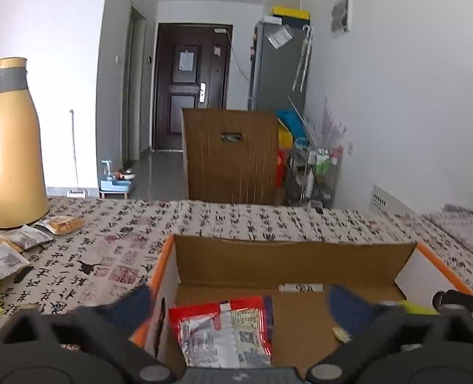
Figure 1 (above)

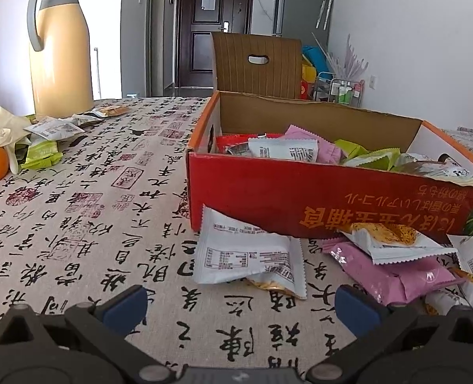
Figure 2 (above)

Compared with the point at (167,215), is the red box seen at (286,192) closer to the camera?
Yes
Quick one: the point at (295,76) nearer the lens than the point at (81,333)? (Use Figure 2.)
No
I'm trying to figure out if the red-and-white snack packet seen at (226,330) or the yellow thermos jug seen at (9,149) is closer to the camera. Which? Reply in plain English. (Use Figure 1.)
That's the red-and-white snack packet.
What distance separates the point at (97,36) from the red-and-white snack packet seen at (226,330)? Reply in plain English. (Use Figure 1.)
2.71 metres or so.
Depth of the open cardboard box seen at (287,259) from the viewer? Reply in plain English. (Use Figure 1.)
I'd estimate 0.34 metres.
